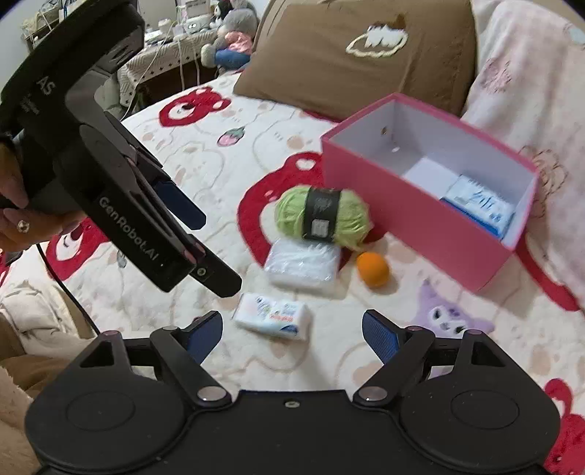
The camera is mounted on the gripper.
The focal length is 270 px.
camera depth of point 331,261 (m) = 0.34
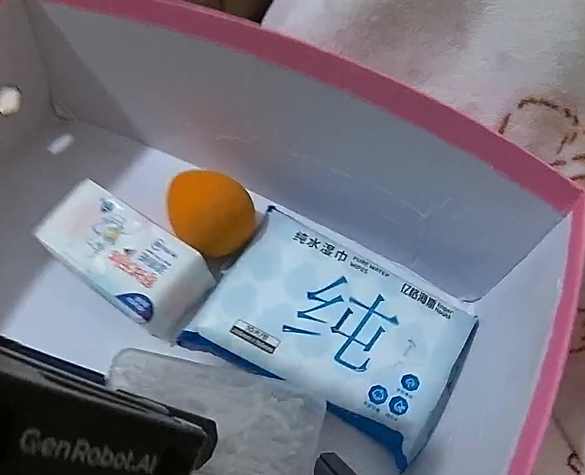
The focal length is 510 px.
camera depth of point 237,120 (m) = 0.24
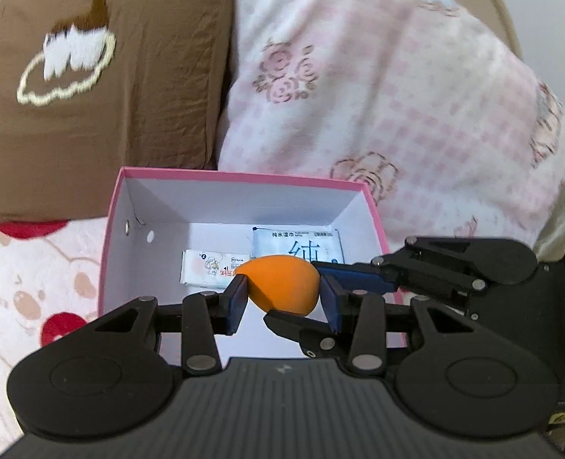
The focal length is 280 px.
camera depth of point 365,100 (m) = 0.28
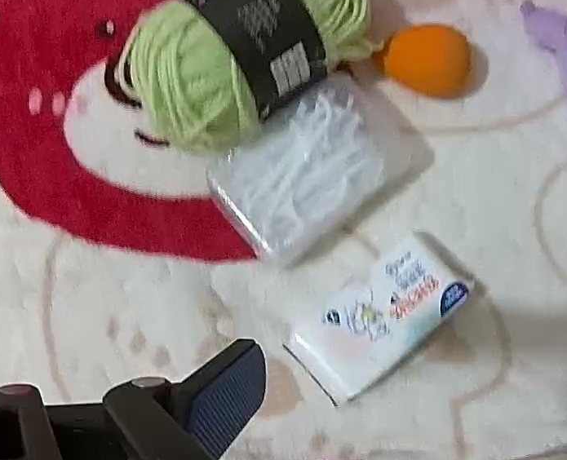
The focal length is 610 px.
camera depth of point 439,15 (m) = 0.34
